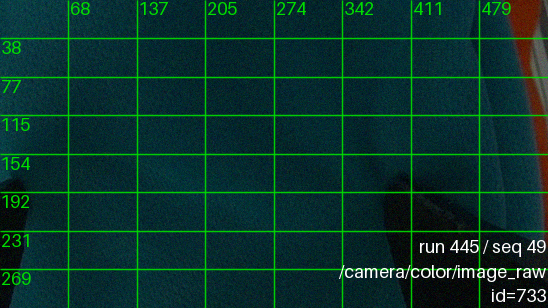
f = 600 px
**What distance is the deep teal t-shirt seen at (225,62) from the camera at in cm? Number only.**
14.0

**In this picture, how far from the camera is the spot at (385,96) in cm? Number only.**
13.8

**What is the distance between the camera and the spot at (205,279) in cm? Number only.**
14.7

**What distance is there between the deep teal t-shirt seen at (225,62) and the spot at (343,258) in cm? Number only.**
5.5

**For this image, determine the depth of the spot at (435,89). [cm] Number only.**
13.3

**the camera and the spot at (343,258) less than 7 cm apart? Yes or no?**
No

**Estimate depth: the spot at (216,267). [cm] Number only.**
14.8

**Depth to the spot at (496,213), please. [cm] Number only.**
13.3

